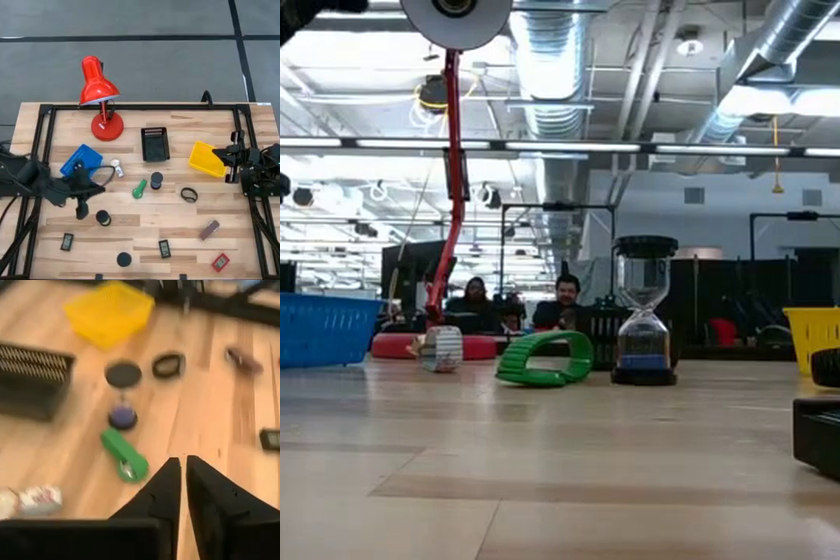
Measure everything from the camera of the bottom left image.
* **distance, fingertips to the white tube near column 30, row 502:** 0.23 metres
